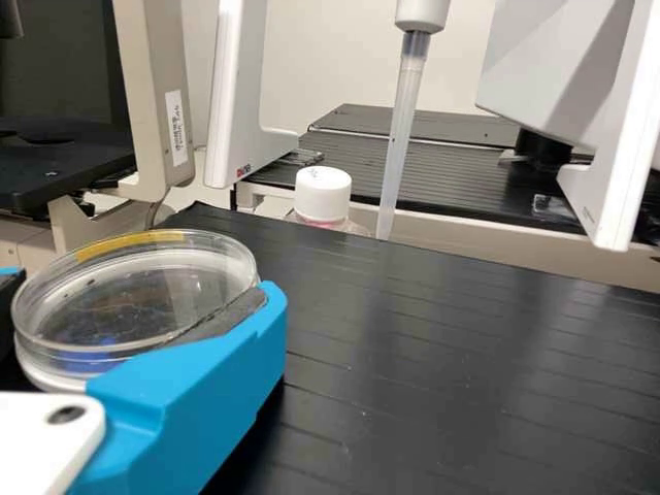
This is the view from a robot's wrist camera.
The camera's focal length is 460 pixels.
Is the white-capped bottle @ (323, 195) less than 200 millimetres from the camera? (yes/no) no
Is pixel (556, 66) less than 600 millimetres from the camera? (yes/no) yes
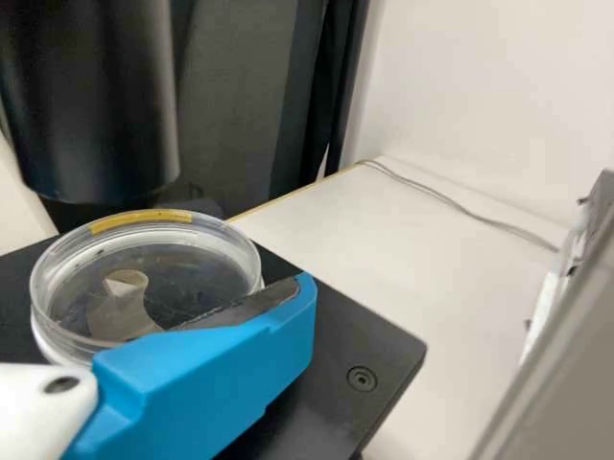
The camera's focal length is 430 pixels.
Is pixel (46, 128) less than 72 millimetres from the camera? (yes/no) no
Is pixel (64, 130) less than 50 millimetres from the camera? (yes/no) no
